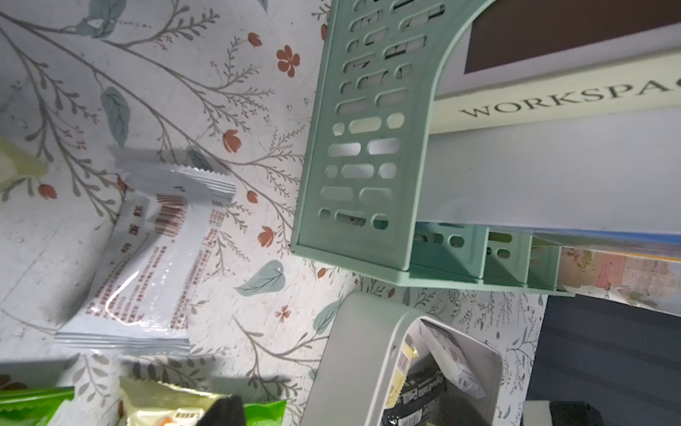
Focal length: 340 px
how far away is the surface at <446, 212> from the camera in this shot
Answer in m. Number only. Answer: 0.196
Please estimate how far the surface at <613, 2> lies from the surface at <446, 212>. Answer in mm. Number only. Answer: 107
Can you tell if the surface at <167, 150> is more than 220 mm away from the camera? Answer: Nope.
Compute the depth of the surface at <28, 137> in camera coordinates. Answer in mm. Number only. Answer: 133
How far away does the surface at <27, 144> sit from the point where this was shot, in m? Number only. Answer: 0.133
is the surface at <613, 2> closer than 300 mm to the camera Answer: Yep.
